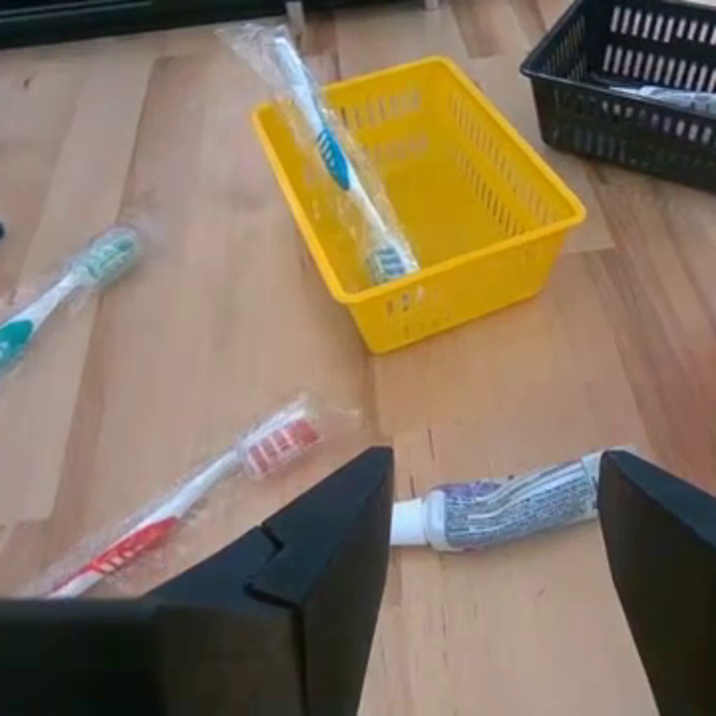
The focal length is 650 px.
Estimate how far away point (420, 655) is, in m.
0.228
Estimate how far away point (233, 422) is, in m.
0.288
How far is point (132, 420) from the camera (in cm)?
29.1
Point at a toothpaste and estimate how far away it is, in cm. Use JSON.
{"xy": [474, 516], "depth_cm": 23.9}
